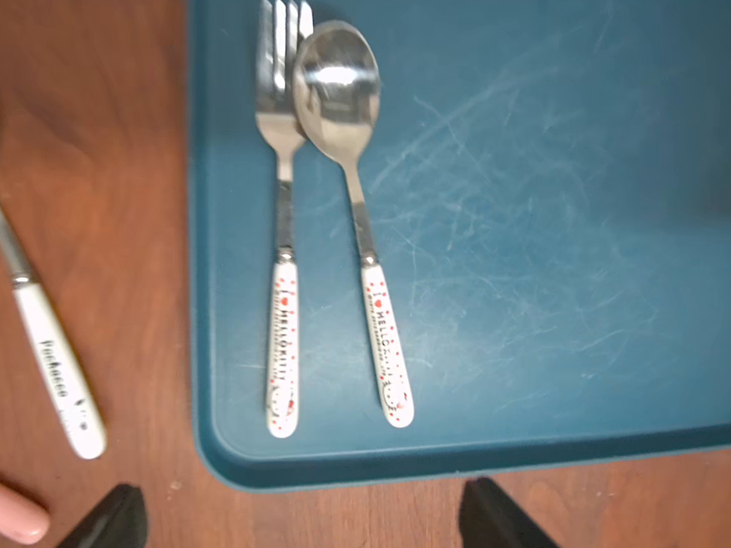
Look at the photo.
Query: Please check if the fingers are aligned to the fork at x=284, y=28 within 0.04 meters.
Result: No.
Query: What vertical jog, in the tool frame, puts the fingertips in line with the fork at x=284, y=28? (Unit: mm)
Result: In the gripper's frame, the vertical correction needed to align with the fork at x=284, y=28 is 84 millimeters up.
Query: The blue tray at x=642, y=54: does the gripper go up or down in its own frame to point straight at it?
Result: In the gripper's own frame, the vertical direction toward the blue tray at x=642, y=54 is up.
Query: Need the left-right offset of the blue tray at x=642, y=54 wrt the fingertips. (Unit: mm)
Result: Roughly 165 millimeters right for the blue tray at x=642, y=54.
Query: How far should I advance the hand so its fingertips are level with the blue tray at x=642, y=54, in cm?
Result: The blue tray at x=642, y=54 is 16.5 centimeters ahead.
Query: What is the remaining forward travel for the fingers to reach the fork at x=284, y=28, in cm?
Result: Roughly 13.0 centimeters.
